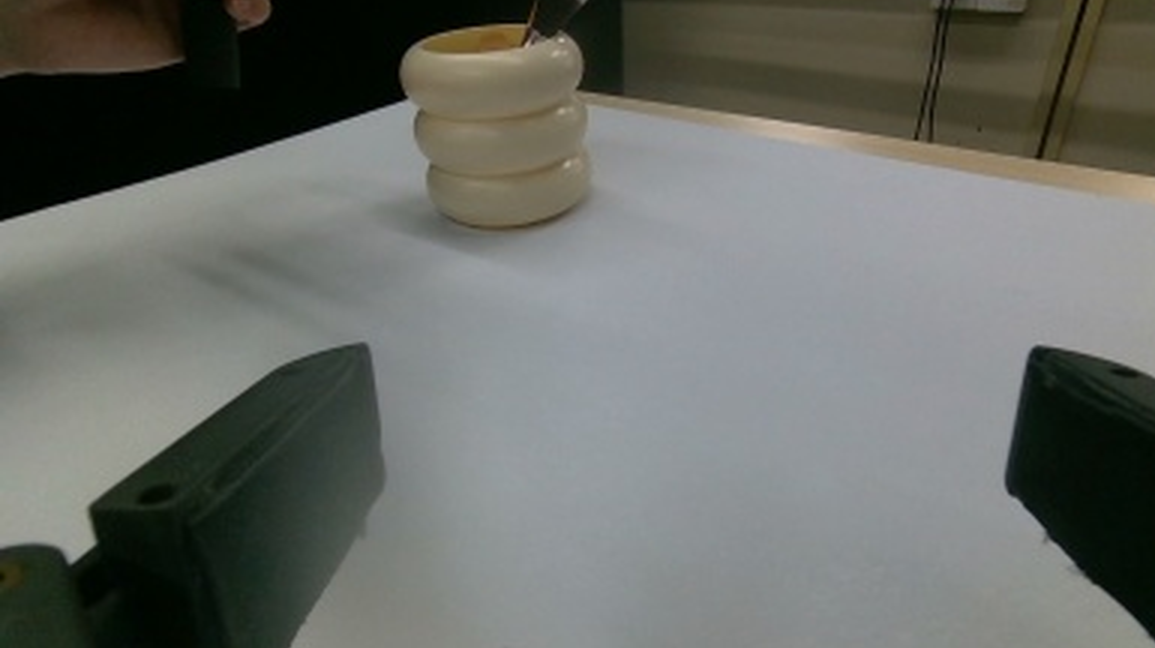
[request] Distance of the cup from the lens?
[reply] 0.335 metres
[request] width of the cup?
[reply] 0.097 metres
